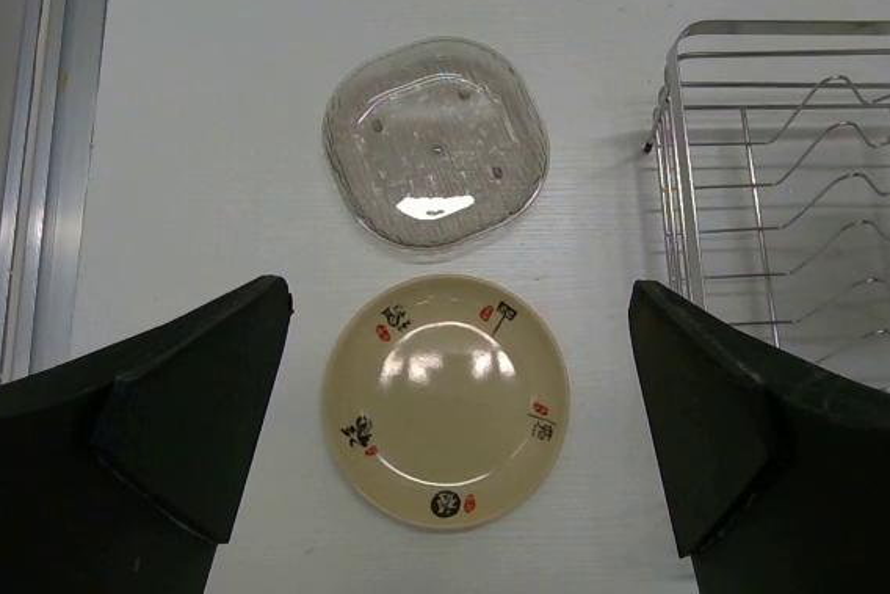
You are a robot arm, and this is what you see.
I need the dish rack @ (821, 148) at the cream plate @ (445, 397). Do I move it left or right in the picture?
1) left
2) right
1)

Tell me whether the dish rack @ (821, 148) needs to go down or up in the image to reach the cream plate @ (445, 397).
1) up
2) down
2)

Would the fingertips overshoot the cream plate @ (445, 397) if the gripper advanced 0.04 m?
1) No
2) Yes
1)

